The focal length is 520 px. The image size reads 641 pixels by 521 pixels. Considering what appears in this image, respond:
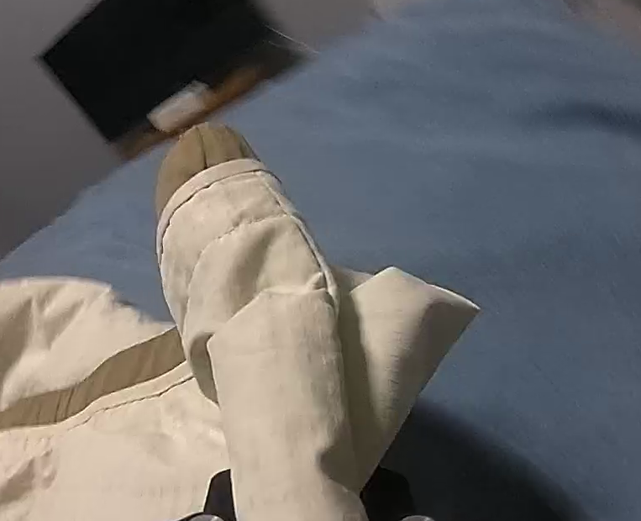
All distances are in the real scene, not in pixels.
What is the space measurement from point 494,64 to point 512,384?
1.011ft

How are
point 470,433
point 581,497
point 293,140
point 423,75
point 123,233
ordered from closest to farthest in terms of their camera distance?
point 581,497
point 470,433
point 423,75
point 293,140
point 123,233

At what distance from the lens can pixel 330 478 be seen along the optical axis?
0.082 meters

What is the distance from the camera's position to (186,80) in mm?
1599

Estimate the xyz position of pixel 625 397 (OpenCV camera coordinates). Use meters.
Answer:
(0.136, 0.058, 0.196)

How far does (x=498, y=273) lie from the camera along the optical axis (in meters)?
0.285

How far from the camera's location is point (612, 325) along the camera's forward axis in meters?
0.223

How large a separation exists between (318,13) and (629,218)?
4.946 ft

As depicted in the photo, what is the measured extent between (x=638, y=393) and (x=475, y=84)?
0.310 metres

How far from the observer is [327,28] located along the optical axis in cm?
156.4

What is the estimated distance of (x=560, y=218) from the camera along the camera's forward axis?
276 mm

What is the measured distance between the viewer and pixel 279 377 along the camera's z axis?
9.5cm

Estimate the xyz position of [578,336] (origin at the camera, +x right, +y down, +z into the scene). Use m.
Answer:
(0.127, 0.035, 0.232)

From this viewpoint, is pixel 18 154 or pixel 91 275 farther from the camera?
pixel 18 154

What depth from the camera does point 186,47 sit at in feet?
5.018

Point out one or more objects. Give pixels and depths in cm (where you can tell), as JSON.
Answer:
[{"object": "tan band", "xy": [200, 156]}, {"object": "dark screen", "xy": [162, 39], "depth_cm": 150.5}]

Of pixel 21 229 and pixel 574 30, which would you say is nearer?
pixel 574 30

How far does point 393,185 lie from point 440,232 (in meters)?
0.084
